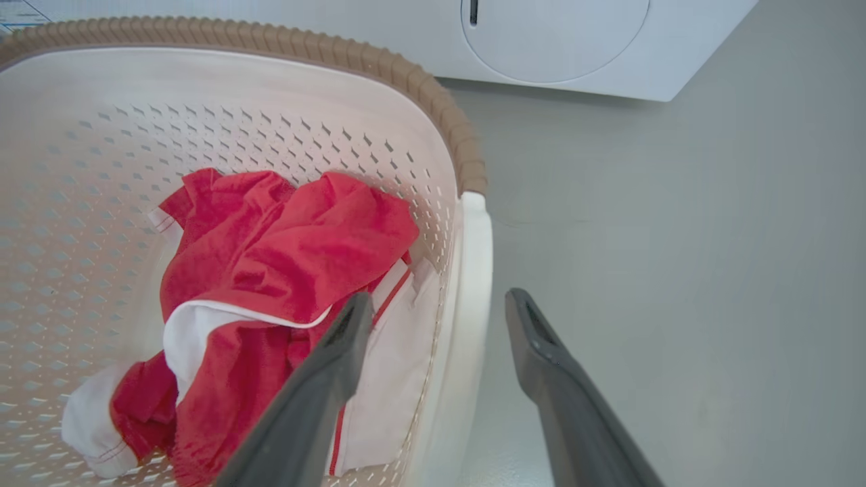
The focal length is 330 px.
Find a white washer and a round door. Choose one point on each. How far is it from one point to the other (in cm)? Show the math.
White washer: pixel (683, 54), depth: about 18.3 cm
Round door: pixel (555, 34), depth: about 18.8 cm
Gap in the image plane: about 7.4 cm
Depth gap = 18.8 - 18.3 = 0.5 cm
Straight-line distance = sqrt(gap in the image plane^2 + depth gap^2) = sqrt(7.4^2 + 0.5^2) = 7.4 cm
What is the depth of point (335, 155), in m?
0.187
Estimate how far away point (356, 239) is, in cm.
16.9
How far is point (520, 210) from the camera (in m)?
0.260
